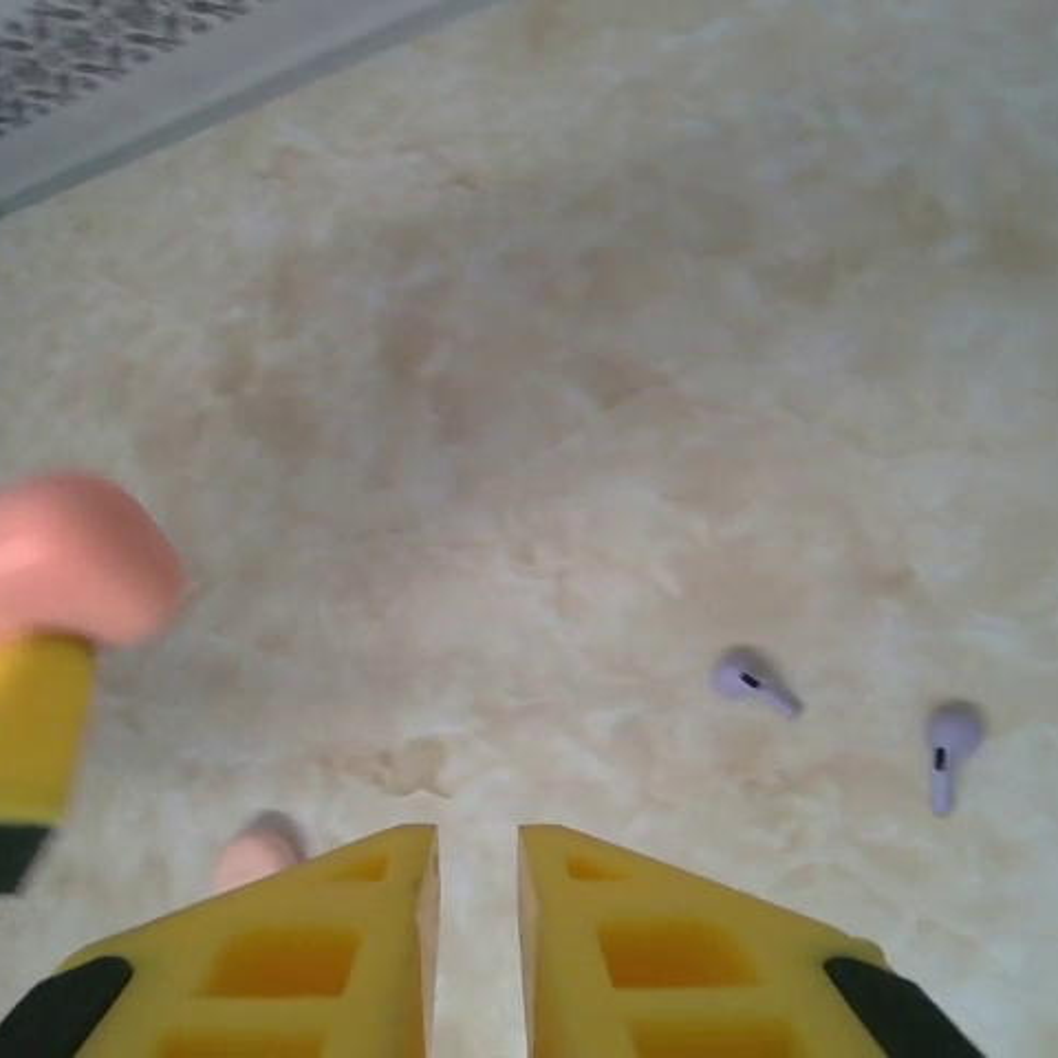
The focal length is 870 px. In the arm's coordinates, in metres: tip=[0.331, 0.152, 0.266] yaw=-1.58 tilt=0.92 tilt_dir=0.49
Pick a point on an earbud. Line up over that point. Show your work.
Earbud: at (955, 726)
Where the gripper would land: (867, 836)
Offset right in the picture ≈ 0.033 m
Offset up in the picture ≈ 0.035 m
Picture right, in the arm's axes = (cos(yaw), sin(yaw)) = (cos(-1.58), sin(-1.58)) = (-0.009, -1.000)
Picture up, in the arm's axes = (-sin(yaw), cos(yaw)) = (1.000, -0.009)
Move = offset right × picture right + offset up × picture up = 0.033 × (-0.009, -1.000) + 0.035 × (1.000, -0.009) = (0.035, -0.033) m
Target = tip + move = (0.331, 0.152) + (0.035, -0.033) = (0.366, 0.119) m
Distance to move = √(0.035² + (-0.033)²) = 0.048 m
Lined up before moving (within 0.02 m)? 0.048 ≥ 0.02, so no
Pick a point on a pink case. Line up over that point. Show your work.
Pink case: at (56, 552)
Where the gripper would land: (867, 836)
Offset right in the picture ≈ -0.082 m
Offset up in the picture ≈ 0.048 m
Picture right, in the arm's axes = (cos(yaw), sin(yaw)) = (cos(-1.58), sin(-1.58)) = (-0.009, -1.000)
Picture up, in the arm's axes = (-sin(yaw), cos(yaw)) = (1.000, -0.009)
Move = offset right × picture right + offset up × picture up = -0.082 × (-0.009, -1.000) + 0.048 × (1.000, -0.009) = (0.049, 0.082) m
Target = tip + move = (0.331, 0.152) + (0.049, 0.082) = (0.380, 0.234) m
Distance to move = √(0.049² + 0.082²) = 0.096 m
Lined up before moving (within 0.02 m)? 0.096 ≥ 0.02, so no
